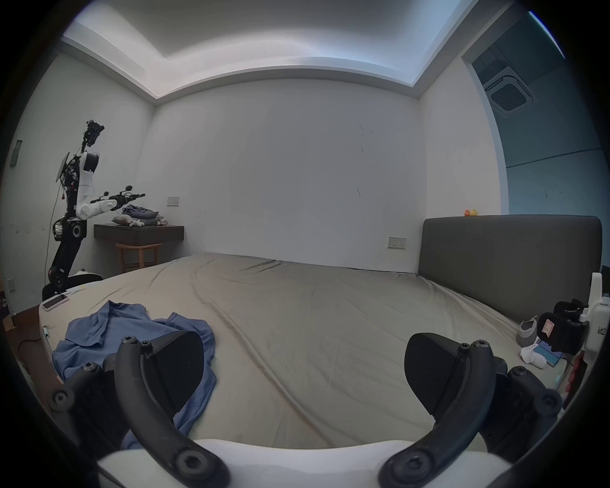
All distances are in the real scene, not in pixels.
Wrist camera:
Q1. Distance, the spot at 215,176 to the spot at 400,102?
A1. ~6.5 ft

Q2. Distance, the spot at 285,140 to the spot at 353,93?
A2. ~2.8 ft

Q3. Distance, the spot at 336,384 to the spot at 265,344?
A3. ~0.7 ft

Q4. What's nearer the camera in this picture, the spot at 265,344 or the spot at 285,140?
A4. the spot at 265,344

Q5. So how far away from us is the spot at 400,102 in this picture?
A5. ~4.3 ft

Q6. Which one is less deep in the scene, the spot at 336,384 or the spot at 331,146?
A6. the spot at 336,384

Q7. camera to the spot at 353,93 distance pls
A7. ~4.3 ft

